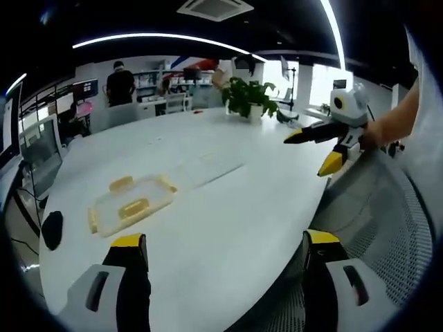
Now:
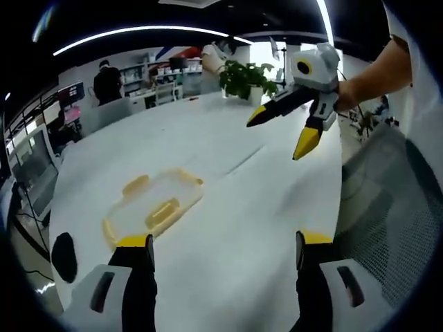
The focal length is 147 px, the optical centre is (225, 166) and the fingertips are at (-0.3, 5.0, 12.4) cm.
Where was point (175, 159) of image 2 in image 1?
[161, 167]
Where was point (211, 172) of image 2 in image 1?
[188, 182]
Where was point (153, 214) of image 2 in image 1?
[124, 207]
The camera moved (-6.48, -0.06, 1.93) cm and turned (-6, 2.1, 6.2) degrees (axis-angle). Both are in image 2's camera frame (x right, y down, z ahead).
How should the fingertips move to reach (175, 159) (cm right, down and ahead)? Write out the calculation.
Match in image 1: (161, 167)
Lens distortion: too large to triangulate
Depth ≈ 35.0 cm
Right of the camera ≈ -12.3 cm
Down from the camera ≈ -1.8 cm
From the fingertips = (right, down, depth) − fingertips = (-12.3, -1.8, 35.0) − (-0.3, 5.0, 12.4) = (-12.0, -6.8, 22.6) cm
Would closing now pinch that exact spot? no
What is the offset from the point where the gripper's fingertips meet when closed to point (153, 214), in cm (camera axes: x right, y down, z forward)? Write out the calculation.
Match in image 1: (124, 207)
Lens distortion: too large to triangulate
Depth ≈ 17.5 cm
Right of the camera ≈ -9.7 cm
Down from the camera ≈ 6.5 cm
From the fingertips = (right, down, depth) − fingertips = (-9.7, 6.5, 17.5) − (-0.3, 5.0, 12.4) = (-9.4, 1.5, 5.1) cm
Would closing now pinch that exact spot? no
